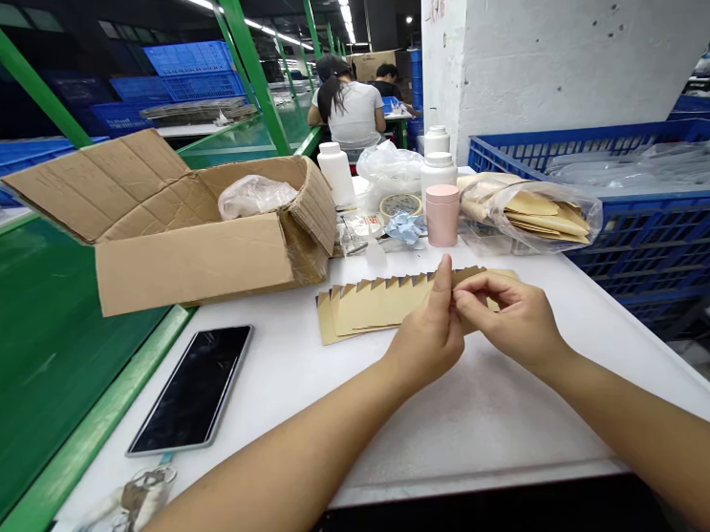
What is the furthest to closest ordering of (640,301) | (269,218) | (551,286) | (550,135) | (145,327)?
(550,135), (640,301), (145,327), (551,286), (269,218)

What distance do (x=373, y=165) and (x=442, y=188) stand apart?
0.193 metres

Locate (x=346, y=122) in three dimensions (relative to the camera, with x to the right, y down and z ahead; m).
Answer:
(-0.046, -1.032, 1.564)

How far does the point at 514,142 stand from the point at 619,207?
0.574 m

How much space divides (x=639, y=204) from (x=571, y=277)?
0.253 meters

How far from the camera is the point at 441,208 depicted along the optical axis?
1.647ft

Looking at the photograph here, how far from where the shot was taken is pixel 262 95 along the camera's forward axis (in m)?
0.942

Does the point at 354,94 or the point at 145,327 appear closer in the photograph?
the point at 145,327

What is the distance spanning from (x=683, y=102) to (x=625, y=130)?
28.45 inches

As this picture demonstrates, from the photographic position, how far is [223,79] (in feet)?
7.616

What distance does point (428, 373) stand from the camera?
0.885 feet

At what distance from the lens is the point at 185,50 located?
221.5cm

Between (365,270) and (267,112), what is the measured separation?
0.851 m

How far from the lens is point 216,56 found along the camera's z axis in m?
2.175

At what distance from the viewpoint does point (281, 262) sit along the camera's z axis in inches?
14.27

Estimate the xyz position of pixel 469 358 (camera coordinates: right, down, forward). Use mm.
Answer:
(131, 138, 352)

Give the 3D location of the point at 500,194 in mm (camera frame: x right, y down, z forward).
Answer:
(226, -146, 438)

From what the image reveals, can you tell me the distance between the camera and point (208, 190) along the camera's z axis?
64.0 cm

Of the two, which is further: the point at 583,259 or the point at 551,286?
the point at 583,259

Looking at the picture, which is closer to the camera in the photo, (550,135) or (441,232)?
(441,232)

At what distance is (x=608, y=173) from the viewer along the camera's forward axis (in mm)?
693

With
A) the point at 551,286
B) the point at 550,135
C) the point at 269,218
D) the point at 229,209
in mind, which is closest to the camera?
the point at 269,218

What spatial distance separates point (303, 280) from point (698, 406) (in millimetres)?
474
